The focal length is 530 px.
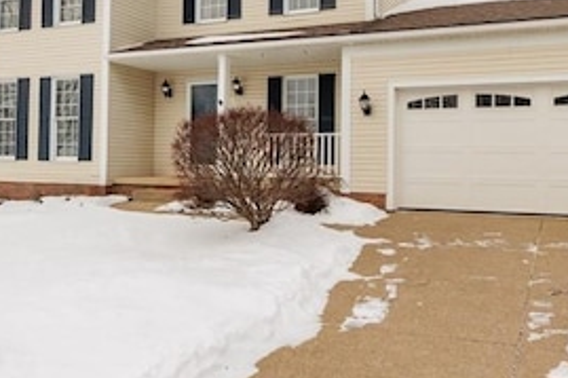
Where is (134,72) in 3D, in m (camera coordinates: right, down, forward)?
(-3.56, -2.90, 13.36)

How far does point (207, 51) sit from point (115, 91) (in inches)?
114

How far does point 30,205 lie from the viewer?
467 inches

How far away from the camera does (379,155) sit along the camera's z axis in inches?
383

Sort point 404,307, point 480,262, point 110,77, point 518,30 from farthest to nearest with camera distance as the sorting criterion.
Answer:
point 110,77
point 518,30
point 480,262
point 404,307

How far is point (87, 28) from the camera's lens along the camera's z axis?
1307 cm

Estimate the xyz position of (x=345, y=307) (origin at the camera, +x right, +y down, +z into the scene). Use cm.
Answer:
(60, 107, 494)

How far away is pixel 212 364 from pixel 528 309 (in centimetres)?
275

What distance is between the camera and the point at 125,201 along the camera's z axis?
1220cm

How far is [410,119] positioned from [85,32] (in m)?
8.26

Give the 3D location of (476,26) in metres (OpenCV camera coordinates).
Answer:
(3.34, -2.82, 8.63)

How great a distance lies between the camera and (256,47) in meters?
10.9

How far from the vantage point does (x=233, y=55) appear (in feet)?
37.9

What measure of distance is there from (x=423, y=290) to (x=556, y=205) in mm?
4487

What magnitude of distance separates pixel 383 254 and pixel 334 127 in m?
5.06

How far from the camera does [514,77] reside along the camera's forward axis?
28.0 ft

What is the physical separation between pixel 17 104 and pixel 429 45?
10.6 metres

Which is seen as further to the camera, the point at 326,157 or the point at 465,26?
the point at 326,157

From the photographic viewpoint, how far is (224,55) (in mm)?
11407

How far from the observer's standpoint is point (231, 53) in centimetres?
1139

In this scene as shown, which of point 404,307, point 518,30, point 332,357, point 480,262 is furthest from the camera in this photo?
point 518,30

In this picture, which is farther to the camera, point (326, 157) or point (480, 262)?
point (326, 157)

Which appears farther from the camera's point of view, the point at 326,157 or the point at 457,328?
the point at 326,157
